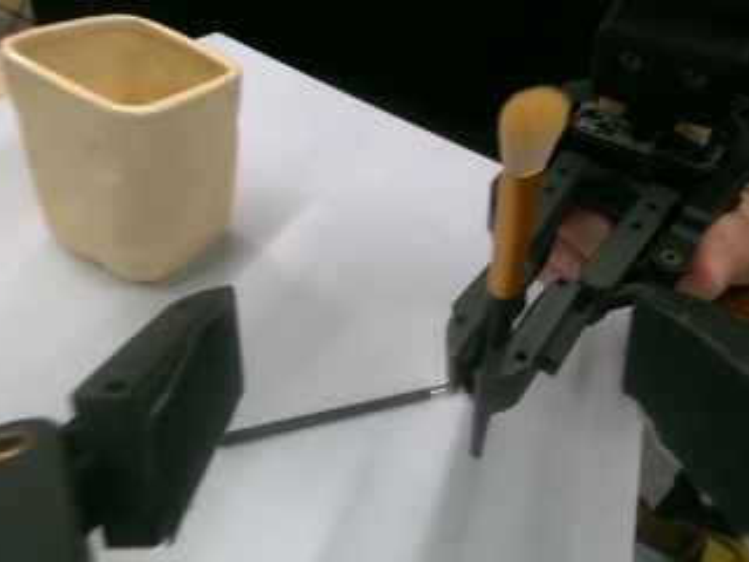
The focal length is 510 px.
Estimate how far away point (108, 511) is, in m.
0.06
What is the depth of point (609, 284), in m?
0.15
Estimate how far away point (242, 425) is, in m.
0.24
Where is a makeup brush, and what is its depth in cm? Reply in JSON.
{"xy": [534, 118], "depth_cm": 8.2}
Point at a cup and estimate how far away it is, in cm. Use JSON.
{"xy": [122, 90], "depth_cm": 28.5}
